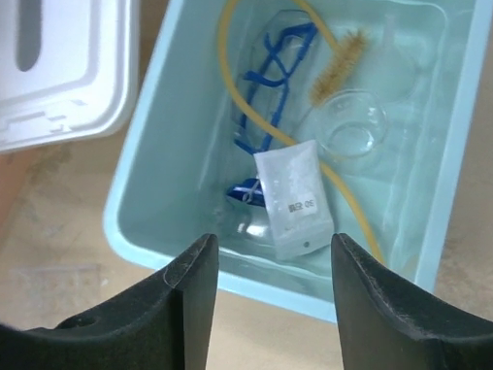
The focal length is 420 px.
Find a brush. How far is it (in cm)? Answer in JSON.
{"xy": [332, 79], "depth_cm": 40.9}
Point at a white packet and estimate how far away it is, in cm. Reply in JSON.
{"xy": [297, 210], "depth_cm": 36.1}
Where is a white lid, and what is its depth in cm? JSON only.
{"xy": [49, 67], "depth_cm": 34.6}
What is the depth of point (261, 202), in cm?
38.5
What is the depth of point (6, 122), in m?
0.36
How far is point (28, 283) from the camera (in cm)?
44.4
